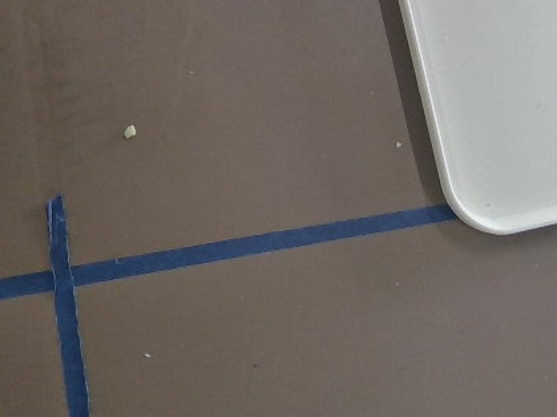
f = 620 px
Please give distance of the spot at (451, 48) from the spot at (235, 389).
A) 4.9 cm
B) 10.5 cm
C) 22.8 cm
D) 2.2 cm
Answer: C) 22.8 cm
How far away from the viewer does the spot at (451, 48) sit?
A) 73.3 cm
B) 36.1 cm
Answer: B) 36.1 cm
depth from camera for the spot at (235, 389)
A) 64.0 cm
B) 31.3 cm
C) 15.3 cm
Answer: B) 31.3 cm
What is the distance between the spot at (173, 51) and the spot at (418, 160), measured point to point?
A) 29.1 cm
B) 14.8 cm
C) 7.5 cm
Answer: B) 14.8 cm
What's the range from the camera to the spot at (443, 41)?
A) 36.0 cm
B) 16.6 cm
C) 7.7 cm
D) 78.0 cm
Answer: A) 36.0 cm
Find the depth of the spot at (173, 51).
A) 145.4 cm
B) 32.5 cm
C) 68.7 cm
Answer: B) 32.5 cm
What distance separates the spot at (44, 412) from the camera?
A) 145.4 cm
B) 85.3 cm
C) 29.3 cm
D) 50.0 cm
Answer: C) 29.3 cm
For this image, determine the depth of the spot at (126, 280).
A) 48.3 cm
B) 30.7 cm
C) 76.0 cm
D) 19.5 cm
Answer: B) 30.7 cm
